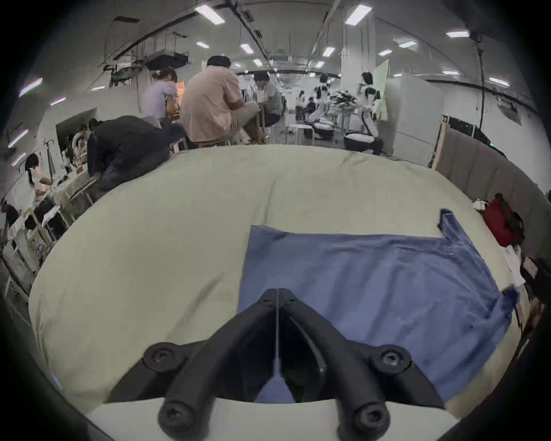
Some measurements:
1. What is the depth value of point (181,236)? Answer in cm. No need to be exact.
Roughly 27cm.
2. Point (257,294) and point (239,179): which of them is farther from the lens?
Point (239,179).
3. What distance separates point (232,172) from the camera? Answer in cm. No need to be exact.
Roughly 49cm.
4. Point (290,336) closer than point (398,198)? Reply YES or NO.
YES.
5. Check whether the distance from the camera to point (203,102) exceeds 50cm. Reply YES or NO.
YES.
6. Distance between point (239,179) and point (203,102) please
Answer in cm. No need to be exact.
Roughly 90cm.
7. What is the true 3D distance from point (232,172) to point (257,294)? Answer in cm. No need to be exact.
Roughly 41cm.
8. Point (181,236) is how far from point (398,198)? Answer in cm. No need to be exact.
Roughly 55cm.
